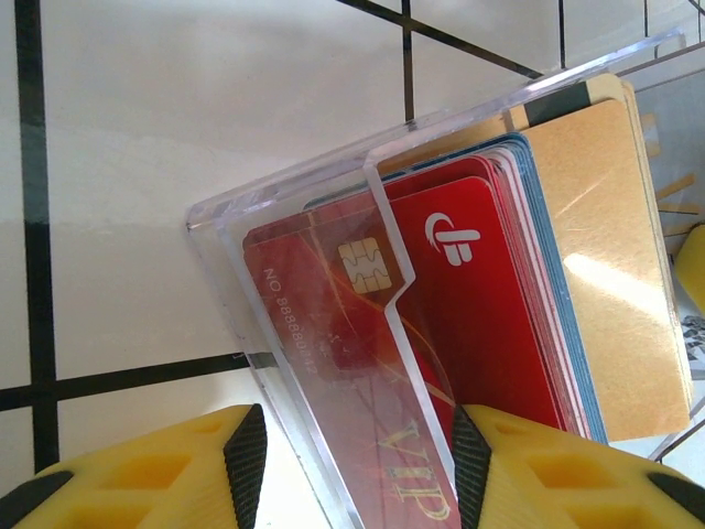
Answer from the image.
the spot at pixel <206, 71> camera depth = 0.10 meters
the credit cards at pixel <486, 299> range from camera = 0.08 meters
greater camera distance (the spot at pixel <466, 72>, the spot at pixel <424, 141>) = the spot at pixel <466, 72>
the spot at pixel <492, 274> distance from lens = 0.08 meters
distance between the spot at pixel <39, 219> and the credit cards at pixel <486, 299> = 0.09 meters
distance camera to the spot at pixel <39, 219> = 0.08 meters
